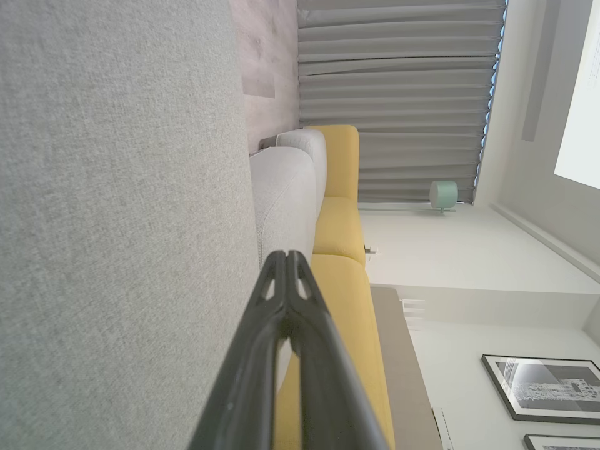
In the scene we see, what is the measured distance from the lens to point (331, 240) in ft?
6.406

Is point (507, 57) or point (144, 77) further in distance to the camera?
point (507, 57)

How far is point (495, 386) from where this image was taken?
159.5 centimetres

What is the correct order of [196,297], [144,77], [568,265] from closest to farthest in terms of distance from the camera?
[144,77] < [196,297] < [568,265]

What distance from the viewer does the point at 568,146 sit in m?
2.559

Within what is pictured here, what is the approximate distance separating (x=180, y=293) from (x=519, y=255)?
2881 mm

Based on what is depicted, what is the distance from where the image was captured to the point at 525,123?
3.179 meters

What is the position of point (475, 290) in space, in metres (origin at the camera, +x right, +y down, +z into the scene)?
(1.136, 0.424, 1.991)

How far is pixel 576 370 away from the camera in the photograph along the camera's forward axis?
1669 mm

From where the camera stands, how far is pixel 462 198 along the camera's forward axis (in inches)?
146.68

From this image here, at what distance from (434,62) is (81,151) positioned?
383.9 cm

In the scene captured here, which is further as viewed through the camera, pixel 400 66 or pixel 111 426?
pixel 400 66

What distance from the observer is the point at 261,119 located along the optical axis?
185.0 cm

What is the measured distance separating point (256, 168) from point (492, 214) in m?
3.301

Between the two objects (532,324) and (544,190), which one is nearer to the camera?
(532,324)

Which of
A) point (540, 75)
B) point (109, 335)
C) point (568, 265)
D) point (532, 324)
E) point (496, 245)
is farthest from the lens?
point (540, 75)

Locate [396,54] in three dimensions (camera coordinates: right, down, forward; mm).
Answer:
(1002, -1781, 3265)

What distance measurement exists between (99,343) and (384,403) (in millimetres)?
984

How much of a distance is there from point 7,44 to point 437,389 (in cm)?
193.5

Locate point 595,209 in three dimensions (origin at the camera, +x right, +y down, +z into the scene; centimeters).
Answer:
(218.5, -11.4, 227.3)

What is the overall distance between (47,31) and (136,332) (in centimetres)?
14.4

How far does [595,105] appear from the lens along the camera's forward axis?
2305mm

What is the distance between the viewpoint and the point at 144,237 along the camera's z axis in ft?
0.552
